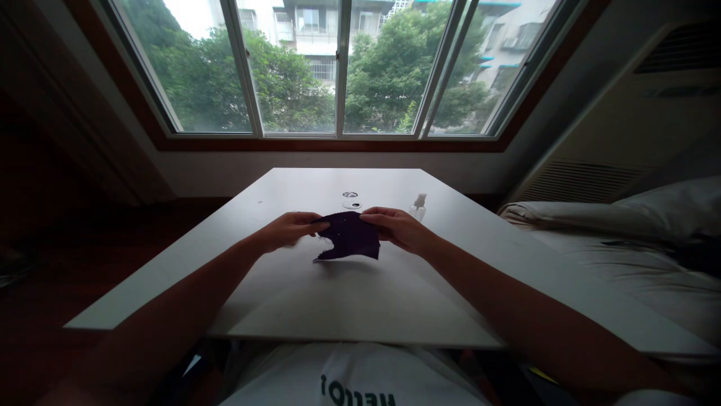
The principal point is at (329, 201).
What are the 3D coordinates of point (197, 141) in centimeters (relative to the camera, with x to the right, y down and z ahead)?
(-126.5, -77.0, 168.6)

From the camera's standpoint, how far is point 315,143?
183.1 cm

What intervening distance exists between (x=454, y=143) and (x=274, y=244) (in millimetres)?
2062

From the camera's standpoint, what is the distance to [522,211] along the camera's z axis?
46.79 inches

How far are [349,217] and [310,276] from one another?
169 millimetres

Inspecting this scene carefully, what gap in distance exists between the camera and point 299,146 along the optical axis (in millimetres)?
1882

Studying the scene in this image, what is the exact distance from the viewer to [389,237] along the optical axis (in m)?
0.30

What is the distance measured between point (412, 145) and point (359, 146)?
53.5 centimetres

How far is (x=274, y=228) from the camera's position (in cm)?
29.9

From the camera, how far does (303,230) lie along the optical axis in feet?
1.01

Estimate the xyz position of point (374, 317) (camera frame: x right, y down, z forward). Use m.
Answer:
(0.071, 0.237, 0.273)

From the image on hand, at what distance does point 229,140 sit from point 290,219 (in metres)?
1.86

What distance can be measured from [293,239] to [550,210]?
5.810 feet

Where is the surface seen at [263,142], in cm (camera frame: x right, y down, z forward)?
(-64.2, -77.1, 172.3)

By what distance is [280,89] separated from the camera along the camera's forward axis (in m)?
5.95

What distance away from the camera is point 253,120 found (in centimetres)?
144.4

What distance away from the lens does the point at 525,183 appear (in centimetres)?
175.3
